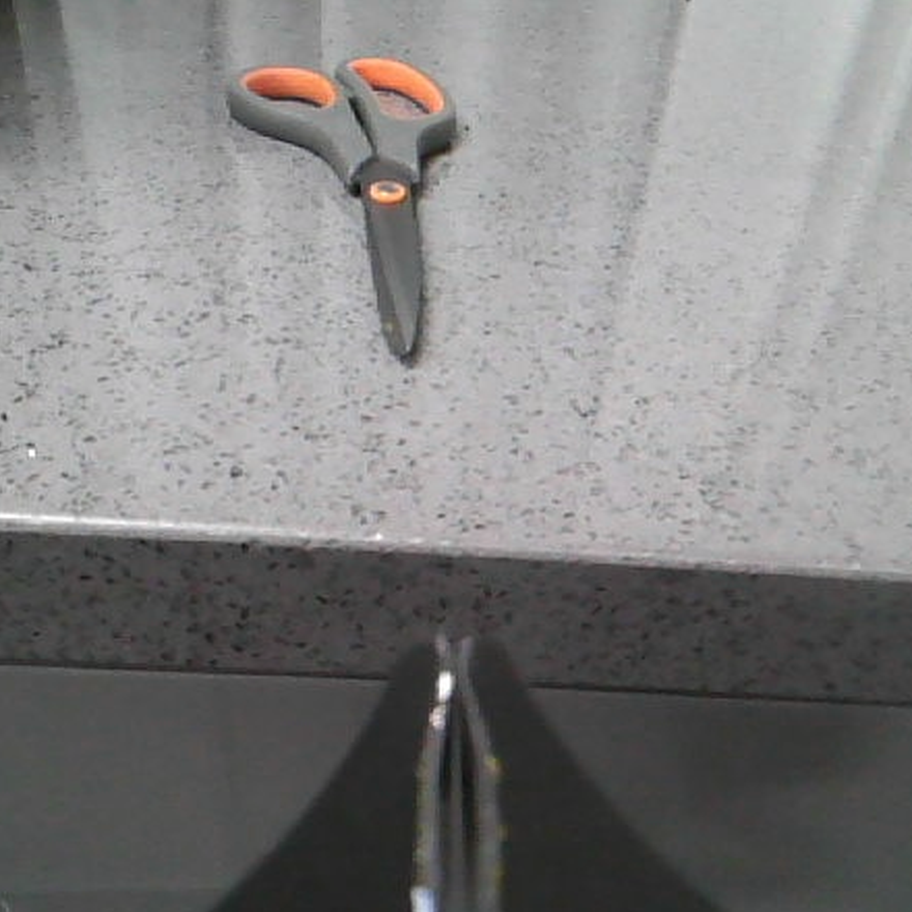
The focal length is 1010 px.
how far left or right do the fingers have to go to be in line with the scissors at pixel (374, 137)
left by 23 mm
How big a vertical shift, in the gripper's own frame, aims the gripper at the scissors at pixel (374, 137)?
up by 46 mm
Please estimate how far the scissors at pixel (374, 137) lies ahead of the gripper tips along its pointing axis.
254 mm
